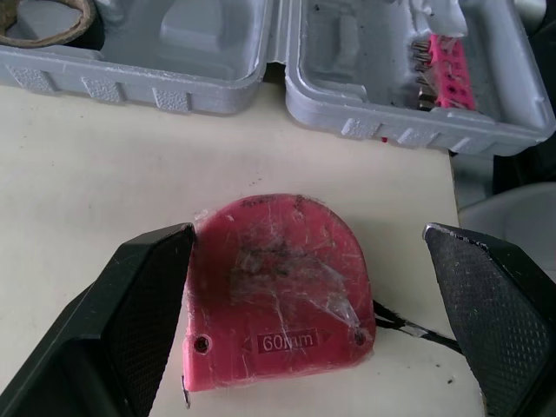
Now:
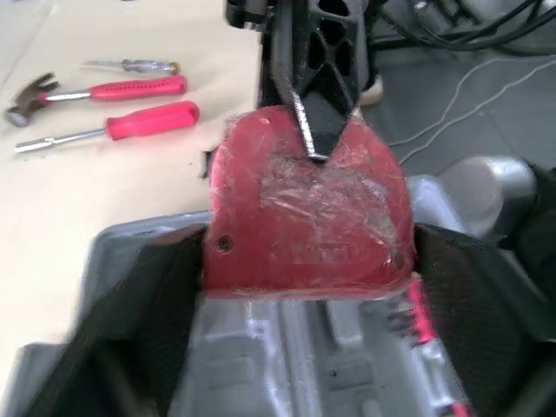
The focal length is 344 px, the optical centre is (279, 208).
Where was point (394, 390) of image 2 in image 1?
[375, 24]
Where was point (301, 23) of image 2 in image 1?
moved
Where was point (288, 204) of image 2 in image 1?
moved
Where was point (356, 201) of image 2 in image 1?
moved
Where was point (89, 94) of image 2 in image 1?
out of view
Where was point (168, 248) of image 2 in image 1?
on the gripper
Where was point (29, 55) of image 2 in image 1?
out of view
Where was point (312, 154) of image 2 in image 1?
moved
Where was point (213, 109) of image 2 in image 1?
out of view
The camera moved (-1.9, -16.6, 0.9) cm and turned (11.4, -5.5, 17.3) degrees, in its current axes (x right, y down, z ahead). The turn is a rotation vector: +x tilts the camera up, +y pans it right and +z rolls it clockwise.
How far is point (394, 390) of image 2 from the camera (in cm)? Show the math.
In image 1: (375, 24)
Lens distortion: small
Without the rotation = (375, 24) rotated by (-11.4, 5.5, -17.3) degrees = (355, 78)
Disparity in y = 78 − 390 = -312 px
Pixels from centre = 78 − 208 = -130 px
Depth = (focal length × move down − pixels from centre × move ahead) ÷ disparity = (344 × (-16.6) − (-130) × 0.9) ÷ (-312) = (-5710.4 − (-117)) ÷ (-312) = -5593.4 ÷ (-312) = 17.9 cm
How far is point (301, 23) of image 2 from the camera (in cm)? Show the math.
In image 1: it moved, so can't triangulate
Estimated depth ≈ 9.9 cm
